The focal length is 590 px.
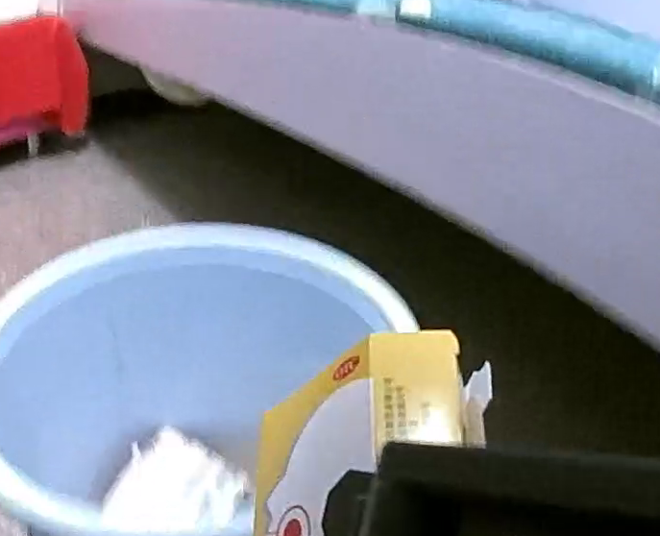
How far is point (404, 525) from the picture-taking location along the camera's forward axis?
67 millimetres

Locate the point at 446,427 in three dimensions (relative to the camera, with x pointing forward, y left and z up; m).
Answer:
(0.115, -0.024, -0.032)

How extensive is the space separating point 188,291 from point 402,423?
0.309 metres

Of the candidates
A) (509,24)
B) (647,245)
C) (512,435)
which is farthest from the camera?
(512,435)

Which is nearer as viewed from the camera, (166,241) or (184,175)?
(166,241)

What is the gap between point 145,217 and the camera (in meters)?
1.031

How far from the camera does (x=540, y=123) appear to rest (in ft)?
1.189

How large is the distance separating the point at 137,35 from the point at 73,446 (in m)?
0.790

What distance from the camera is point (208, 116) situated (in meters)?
1.620

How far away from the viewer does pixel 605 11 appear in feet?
4.720

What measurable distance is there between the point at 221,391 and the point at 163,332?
6.8 centimetres

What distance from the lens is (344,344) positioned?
38.3 cm

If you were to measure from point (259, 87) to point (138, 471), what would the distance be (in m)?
0.425

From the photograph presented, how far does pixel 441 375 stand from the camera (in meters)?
0.124

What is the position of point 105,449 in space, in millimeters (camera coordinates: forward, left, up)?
(397, 168, -124)

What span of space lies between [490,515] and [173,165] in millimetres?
1284

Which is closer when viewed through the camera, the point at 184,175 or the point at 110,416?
the point at 110,416

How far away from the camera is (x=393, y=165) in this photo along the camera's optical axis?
0.490 meters

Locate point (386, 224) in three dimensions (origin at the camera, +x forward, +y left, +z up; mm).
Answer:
(1051, -99, 79)

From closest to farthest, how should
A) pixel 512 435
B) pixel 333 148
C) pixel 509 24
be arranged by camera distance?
1. pixel 509 24
2. pixel 333 148
3. pixel 512 435

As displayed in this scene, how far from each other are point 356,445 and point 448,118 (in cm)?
35.4

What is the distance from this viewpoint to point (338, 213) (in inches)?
42.47

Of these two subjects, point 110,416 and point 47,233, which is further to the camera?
point 47,233
